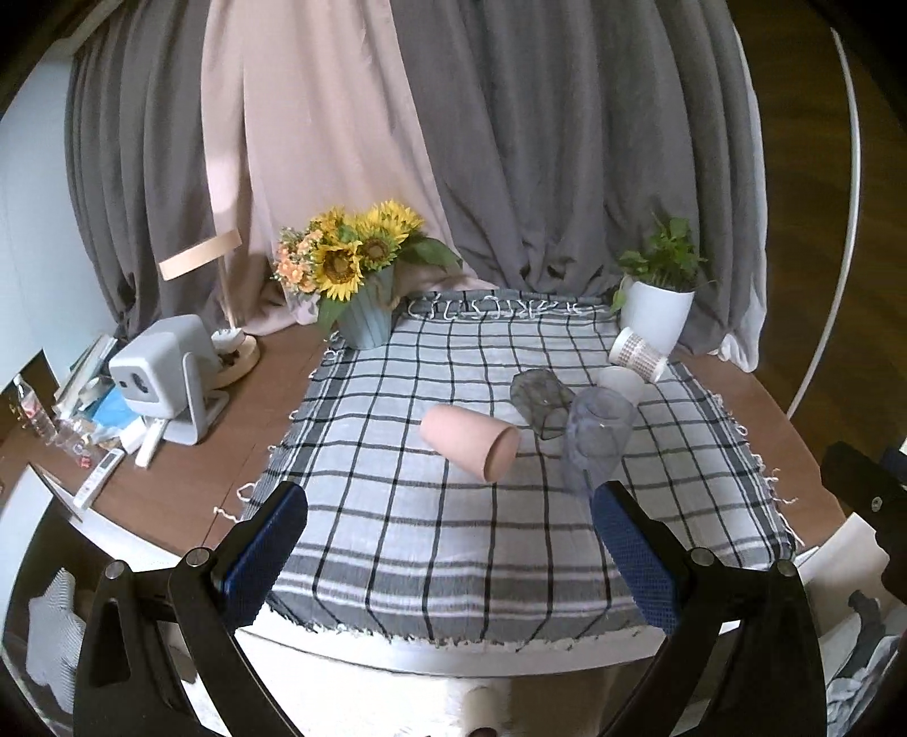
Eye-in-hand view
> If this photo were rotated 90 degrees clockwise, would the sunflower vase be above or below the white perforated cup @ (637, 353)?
above
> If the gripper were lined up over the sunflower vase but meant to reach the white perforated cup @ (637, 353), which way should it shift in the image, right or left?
right
